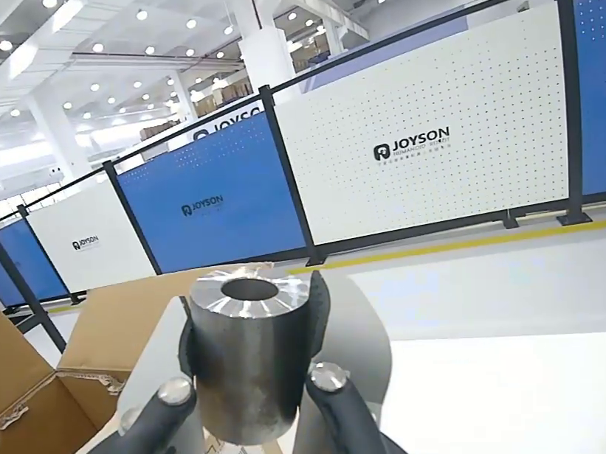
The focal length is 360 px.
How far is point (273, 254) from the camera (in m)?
2.695
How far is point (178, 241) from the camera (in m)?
2.949
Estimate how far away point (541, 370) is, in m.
0.374
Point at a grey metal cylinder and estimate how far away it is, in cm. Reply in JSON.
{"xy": [252, 318], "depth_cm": 9.3}
